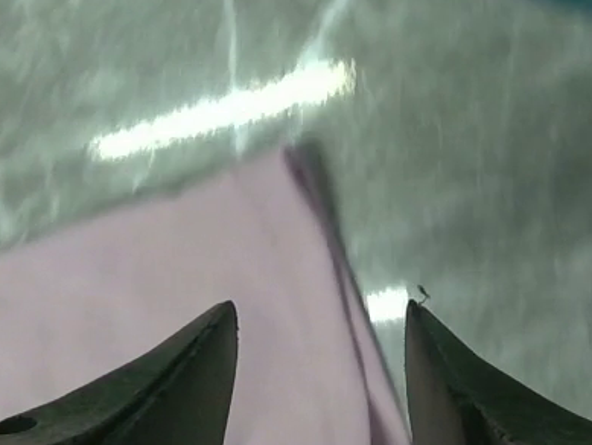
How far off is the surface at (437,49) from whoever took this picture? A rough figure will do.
~178 mm.
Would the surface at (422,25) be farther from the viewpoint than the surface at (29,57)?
No.
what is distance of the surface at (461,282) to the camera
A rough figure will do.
~193 mm.
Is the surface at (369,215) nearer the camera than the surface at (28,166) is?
Yes.
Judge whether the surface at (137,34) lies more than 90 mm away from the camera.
Yes.
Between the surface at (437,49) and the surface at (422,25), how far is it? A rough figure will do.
~8 mm.
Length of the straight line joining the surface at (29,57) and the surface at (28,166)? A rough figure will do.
~40 mm.
